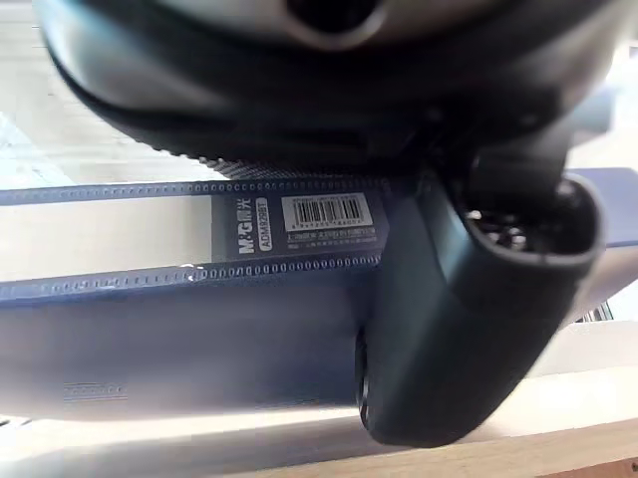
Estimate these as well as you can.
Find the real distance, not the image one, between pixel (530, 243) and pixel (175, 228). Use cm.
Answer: 8.0 centimeters
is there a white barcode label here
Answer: Yes
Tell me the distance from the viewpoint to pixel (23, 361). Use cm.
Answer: 8.8 centimeters
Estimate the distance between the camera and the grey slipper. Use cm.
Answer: No grey slipper in this image
